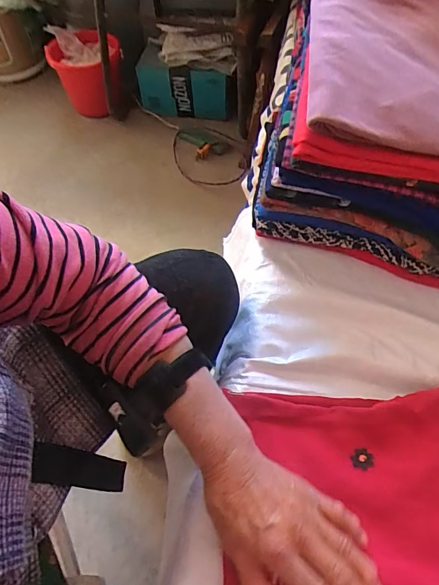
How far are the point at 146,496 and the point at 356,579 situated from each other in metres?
0.510

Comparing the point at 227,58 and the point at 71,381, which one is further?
the point at 227,58

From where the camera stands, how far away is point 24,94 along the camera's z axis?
53.78 inches

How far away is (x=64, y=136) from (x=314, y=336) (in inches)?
45.30

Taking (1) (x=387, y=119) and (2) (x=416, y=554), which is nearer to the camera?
(2) (x=416, y=554)

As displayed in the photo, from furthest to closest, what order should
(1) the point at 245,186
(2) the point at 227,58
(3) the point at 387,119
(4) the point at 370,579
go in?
(2) the point at 227,58 → (1) the point at 245,186 → (3) the point at 387,119 → (4) the point at 370,579

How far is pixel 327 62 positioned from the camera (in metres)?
0.441

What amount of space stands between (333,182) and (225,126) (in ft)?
3.023

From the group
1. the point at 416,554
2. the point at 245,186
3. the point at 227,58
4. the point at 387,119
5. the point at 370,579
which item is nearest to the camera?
the point at 370,579

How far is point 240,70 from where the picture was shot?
3.565ft

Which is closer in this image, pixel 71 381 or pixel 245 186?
pixel 71 381

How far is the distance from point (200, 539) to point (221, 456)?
9.9 centimetres

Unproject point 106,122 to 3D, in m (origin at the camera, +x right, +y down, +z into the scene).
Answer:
(-0.363, -0.543, 1.276)

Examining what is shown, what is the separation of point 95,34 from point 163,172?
0.473m

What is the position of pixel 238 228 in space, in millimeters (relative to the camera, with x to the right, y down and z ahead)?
(30, -101, 627)

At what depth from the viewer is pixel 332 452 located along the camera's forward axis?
1.320 ft

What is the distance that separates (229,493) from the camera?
0.329 m

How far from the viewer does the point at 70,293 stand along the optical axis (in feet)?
1.074

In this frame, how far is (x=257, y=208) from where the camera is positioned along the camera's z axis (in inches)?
21.36

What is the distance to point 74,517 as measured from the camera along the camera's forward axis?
2.345ft

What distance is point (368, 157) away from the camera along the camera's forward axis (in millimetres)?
412

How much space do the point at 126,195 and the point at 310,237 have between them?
835 mm

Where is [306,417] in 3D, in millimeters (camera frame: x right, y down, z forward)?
(92, 132, 416)
